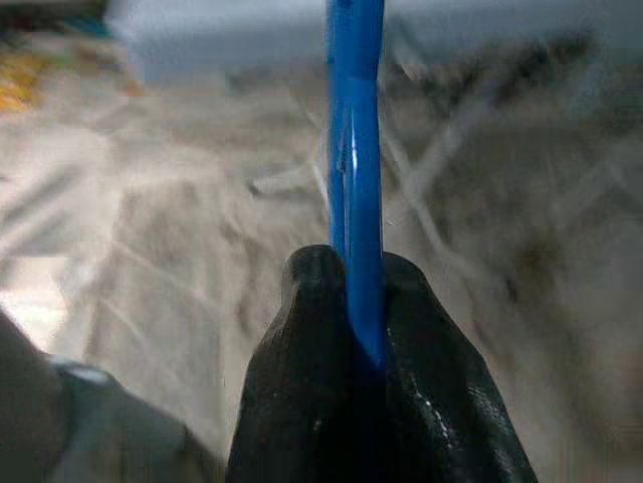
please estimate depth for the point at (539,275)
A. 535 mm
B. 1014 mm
B.
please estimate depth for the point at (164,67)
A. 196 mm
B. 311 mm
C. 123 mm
B.
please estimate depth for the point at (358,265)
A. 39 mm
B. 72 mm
B.
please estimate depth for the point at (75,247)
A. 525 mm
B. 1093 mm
B.
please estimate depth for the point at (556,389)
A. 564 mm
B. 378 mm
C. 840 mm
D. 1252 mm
C.
